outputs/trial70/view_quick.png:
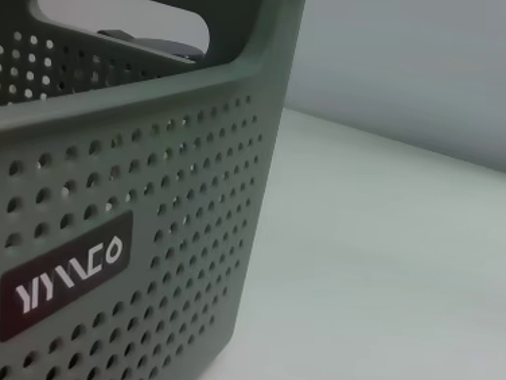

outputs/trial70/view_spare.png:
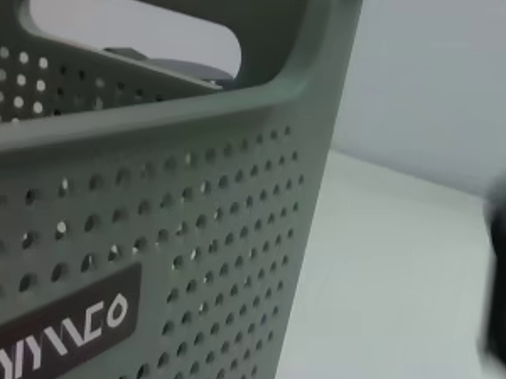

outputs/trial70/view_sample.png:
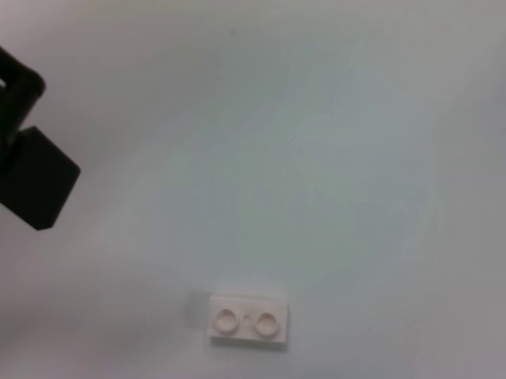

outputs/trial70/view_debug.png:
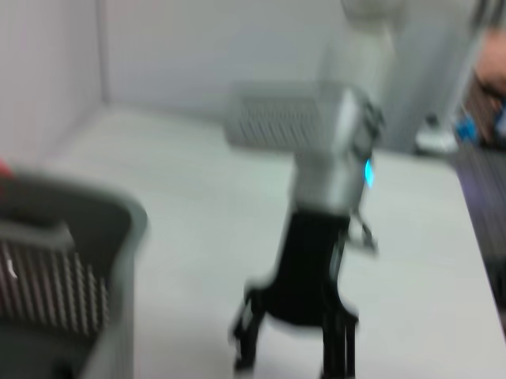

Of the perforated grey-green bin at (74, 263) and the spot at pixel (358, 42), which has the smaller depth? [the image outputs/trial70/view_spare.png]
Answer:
the perforated grey-green bin at (74, 263)
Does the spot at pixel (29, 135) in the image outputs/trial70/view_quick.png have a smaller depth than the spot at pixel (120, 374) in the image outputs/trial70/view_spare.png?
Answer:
yep
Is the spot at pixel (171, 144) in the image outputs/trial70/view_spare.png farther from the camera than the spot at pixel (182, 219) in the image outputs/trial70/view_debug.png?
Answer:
nope
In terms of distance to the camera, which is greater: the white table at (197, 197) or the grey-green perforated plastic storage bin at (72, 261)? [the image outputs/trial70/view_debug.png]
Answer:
the white table
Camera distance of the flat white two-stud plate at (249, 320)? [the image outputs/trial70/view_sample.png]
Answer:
approx. 18.9cm
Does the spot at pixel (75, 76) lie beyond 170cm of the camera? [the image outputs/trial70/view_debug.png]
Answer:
nope
